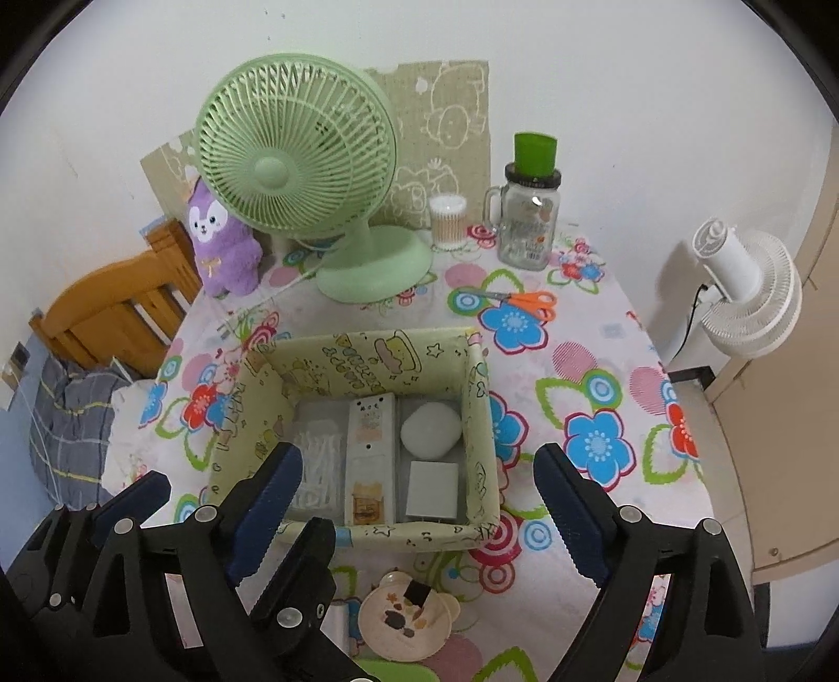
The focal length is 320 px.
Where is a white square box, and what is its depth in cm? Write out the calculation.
Position in the image: (433, 491)
Edge pixels: (407, 489), (459, 492)
Apparent size = √((459 - 407)² + (492 - 489)²) = 52 px
True size ≈ 4.0 cm
Depth = focal length · true size / apparent size = 320 · 4.0 / 52 = 24.6 cm
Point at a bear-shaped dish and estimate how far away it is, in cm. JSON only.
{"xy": [404, 619], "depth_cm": 19.2}
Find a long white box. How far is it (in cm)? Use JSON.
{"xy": [370, 462], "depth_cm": 25.7}
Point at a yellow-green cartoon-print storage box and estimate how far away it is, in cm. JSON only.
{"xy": [480, 399], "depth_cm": 20.8}
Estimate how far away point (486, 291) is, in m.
0.41
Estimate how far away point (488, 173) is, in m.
0.45
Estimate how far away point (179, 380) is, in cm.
38.0
